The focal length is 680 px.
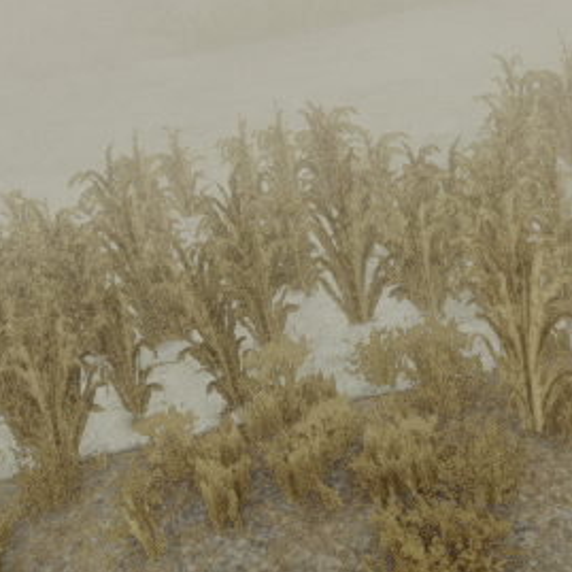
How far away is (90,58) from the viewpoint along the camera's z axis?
3087 cm

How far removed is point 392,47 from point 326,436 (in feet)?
61.3

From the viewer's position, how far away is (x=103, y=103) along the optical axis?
2405 cm

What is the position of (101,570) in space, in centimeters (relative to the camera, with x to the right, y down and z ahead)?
(-131, 194, 495)

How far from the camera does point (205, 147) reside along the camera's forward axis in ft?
52.6

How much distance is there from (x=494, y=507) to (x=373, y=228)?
4.23 meters

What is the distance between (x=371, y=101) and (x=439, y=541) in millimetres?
13764

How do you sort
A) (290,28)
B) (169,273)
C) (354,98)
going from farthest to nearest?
(290,28) > (354,98) > (169,273)

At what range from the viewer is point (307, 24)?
26.7 m

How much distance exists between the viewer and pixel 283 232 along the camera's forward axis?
7.97 metres

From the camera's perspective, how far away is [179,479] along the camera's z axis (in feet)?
18.4

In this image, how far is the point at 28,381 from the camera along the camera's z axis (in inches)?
235

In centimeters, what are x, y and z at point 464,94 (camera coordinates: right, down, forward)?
(397, -439, 1521)

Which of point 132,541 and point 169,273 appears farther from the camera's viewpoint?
point 169,273

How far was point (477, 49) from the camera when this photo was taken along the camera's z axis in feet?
61.4

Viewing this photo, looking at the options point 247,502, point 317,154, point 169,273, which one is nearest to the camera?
point 247,502

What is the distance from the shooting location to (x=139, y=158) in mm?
10522

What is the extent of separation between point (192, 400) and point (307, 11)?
22827 mm

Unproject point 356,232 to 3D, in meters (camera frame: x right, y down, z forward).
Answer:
(0.69, -0.58, 6.97)

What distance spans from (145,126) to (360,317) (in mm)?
13801

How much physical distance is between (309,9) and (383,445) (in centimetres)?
2461

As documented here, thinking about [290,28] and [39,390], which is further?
[290,28]

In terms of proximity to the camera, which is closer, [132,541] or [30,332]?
[132,541]
